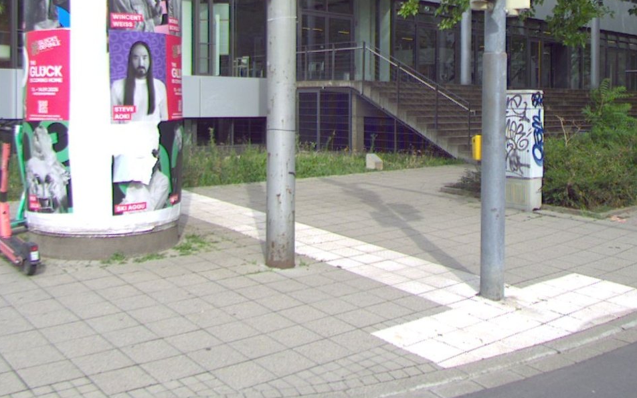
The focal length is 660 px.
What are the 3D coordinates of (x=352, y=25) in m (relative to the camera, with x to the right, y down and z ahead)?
(1.18, -5.86, 22.77)

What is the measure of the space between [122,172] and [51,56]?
3.97 ft

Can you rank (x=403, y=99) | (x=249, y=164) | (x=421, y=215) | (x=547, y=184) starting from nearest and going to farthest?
(x=421, y=215) < (x=547, y=184) < (x=249, y=164) < (x=403, y=99)

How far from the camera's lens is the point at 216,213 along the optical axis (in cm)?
851

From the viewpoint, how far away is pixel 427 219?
840cm

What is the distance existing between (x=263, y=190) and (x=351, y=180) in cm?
190

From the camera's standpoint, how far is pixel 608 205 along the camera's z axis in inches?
346

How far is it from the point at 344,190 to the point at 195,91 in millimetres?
9755

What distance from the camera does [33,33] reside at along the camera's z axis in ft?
20.1

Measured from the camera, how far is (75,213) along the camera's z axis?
619cm

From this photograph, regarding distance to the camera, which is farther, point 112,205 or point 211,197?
point 211,197

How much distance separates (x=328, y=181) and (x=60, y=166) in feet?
19.0

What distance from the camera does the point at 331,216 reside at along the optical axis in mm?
8408

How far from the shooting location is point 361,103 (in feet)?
60.2

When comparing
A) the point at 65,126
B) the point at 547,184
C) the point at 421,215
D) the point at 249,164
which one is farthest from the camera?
the point at 249,164

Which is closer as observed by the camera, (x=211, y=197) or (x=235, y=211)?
(x=235, y=211)

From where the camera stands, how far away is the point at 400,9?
36.5 ft

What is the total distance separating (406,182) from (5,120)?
6.91 m

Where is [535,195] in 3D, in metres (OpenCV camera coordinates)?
(2.98, -0.04, 9.11)

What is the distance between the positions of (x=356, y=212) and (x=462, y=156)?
23.6 feet

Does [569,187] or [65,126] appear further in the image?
[569,187]

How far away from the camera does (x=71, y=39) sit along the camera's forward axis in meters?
5.98

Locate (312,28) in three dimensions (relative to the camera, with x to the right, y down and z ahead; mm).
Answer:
(-285, -8285, 32859)
